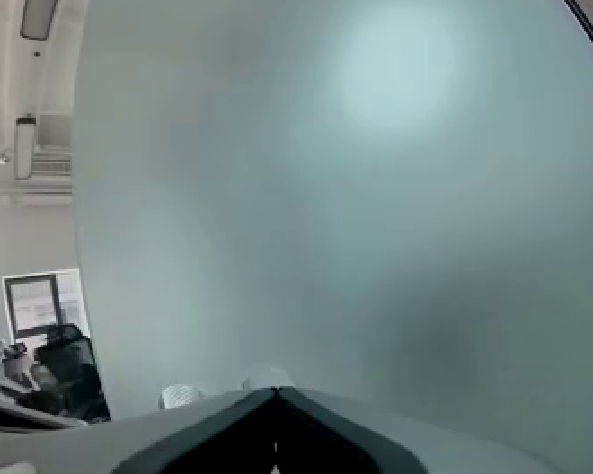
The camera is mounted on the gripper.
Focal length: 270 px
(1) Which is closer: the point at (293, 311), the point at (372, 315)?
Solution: The point at (372, 315).
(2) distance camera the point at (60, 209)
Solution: 2969 mm.
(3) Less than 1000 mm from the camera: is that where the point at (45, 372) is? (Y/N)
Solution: N.
